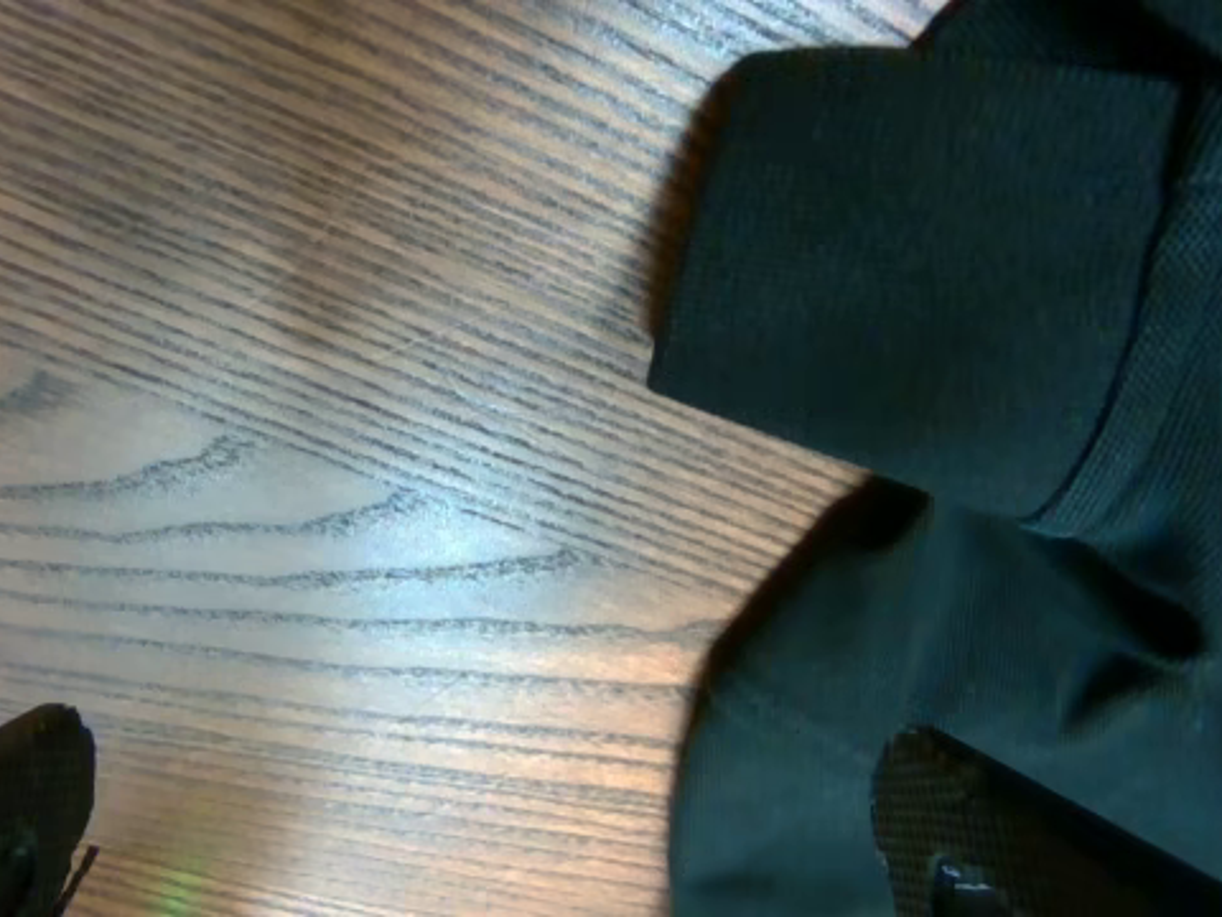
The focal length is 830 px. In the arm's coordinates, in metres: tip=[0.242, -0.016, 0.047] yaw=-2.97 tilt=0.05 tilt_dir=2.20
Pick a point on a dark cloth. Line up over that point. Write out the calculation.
Dark cloth: pixel (986, 304)
Going straight down, the gripper lands at: (479, 494)
Gap right in the image ≈ 0.071 m
Gap up in the image ≈ 0.039 m
Image right, in the arm's axes = (cos(yaw), sin(yaw)) = (cos(-2.97), sin(-2.97)) = (-0.985, -0.171)
Image up, in the arm's axes = (-sin(yaw), cos(yaw)) = (0.171, -0.985)
Move = gap right * image right + gap up * image up = 0.071 * (-0.985, -0.171) + 0.039 * (0.171, -0.985) = (-0.063, -0.051) m
New position = tip + move = (0.242, -0.016) + (-0.063, -0.051) = (0.179, -0.067) m
Distance to move = sqrt((-0.063)^2 + (-0.051)^2) = 0.081 m
Lined up before moving (within 0.02 m)? 0.081 >= 0.02, so no
